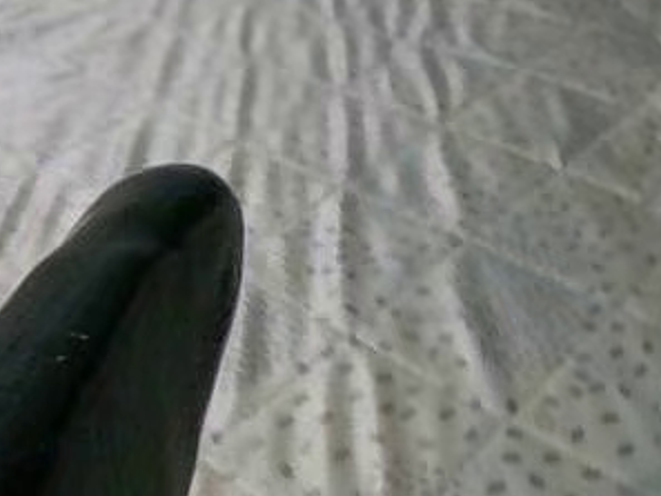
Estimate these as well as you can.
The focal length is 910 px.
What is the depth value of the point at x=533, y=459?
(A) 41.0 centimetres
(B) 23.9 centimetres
A

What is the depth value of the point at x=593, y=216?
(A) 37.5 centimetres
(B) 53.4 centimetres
B

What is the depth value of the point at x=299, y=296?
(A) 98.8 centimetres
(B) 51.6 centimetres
B

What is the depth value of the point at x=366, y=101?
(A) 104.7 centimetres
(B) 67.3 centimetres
B

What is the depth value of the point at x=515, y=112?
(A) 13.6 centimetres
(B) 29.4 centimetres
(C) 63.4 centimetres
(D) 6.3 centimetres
C

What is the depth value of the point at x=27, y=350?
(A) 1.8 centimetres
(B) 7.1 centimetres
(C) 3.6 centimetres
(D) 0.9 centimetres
B

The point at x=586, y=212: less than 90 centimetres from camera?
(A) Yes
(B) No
A

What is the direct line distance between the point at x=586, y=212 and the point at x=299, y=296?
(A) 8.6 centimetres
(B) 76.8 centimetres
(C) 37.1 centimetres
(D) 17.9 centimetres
D

